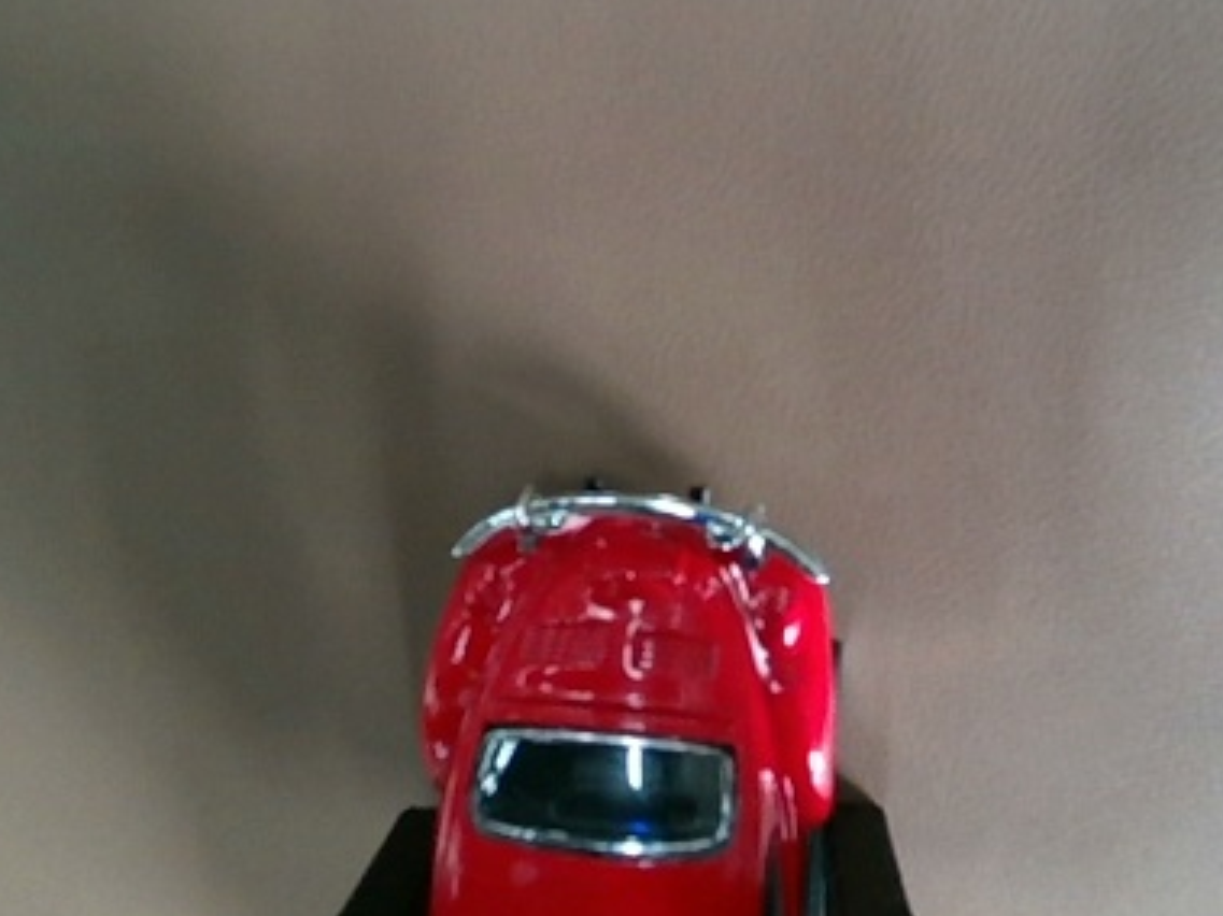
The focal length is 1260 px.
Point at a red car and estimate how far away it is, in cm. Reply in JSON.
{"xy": [630, 675], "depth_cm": 13.0}
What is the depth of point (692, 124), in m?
0.137
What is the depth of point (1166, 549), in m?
0.141
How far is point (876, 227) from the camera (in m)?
0.137
